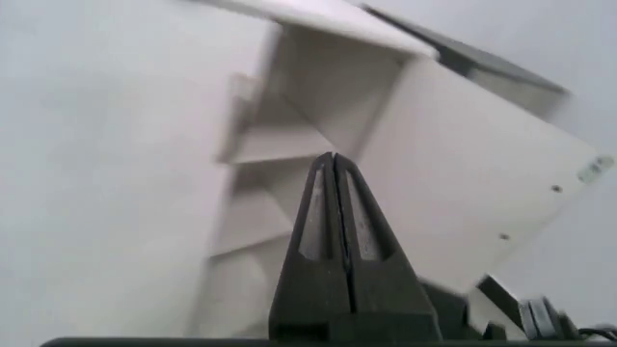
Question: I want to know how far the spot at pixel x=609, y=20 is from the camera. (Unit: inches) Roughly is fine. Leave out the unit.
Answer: 25

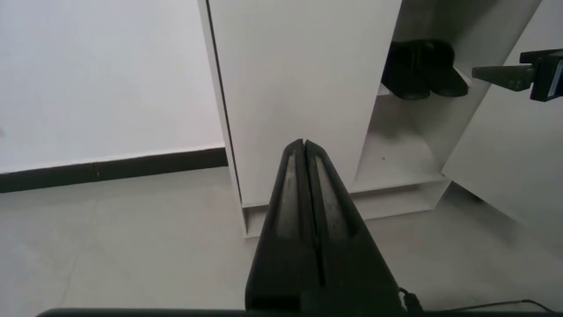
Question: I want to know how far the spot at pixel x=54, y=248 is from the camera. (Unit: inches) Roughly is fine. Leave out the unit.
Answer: 22

